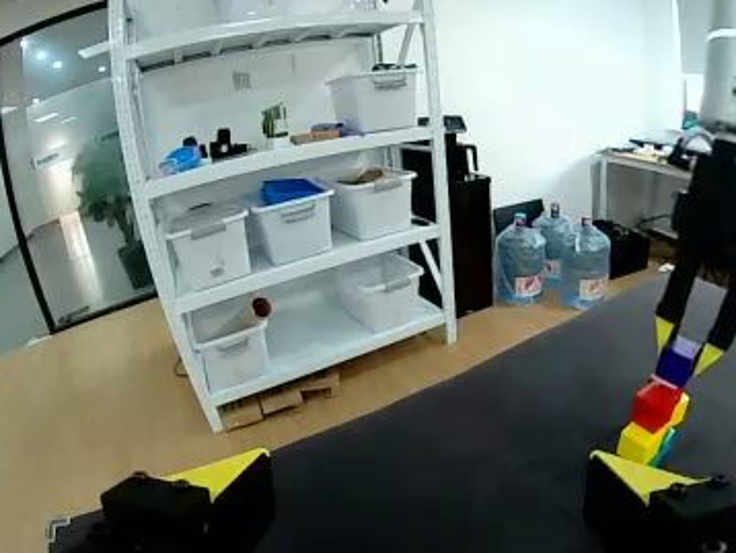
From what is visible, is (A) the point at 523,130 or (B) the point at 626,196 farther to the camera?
(B) the point at 626,196

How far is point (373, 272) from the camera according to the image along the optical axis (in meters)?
1.830

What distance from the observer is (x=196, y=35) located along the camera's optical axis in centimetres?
120.1

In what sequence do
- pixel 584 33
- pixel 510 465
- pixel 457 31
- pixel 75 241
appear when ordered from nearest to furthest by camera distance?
1. pixel 510 465
2. pixel 457 31
3. pixel 584 33
4. pixel 75 241

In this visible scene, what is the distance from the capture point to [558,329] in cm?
63.1

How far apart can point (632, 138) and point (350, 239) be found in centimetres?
230.2

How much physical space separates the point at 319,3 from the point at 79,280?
7.631ft

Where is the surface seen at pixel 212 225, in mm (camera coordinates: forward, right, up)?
(1357, -513, 170)

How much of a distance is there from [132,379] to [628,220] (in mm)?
3269

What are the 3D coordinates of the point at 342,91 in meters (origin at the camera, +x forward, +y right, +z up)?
(1.540, -0.112, 0.700)

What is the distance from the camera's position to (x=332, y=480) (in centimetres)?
42.2

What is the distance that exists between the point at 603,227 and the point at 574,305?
23.14 inches

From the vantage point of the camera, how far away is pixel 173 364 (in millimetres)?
2006

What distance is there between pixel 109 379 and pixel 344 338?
4.266ft

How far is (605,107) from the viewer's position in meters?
2.418

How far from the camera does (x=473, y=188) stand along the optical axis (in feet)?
6.291

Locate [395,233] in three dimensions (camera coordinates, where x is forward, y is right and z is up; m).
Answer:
(1.663, 0.105, 0.166)

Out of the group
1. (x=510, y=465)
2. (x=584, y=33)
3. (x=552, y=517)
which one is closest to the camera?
(x=552, y=517)

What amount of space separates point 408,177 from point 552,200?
1261 mm

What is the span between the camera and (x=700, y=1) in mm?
1879

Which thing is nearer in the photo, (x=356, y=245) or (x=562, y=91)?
(x=356, y=245)

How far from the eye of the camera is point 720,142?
22.4 centimetres
